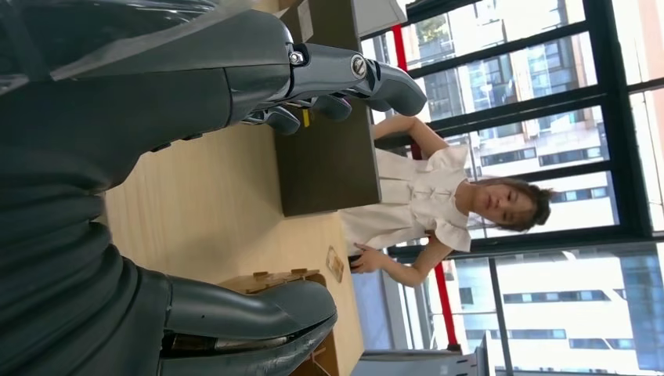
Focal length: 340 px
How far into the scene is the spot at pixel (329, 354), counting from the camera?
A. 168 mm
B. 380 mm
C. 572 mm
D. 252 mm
B.
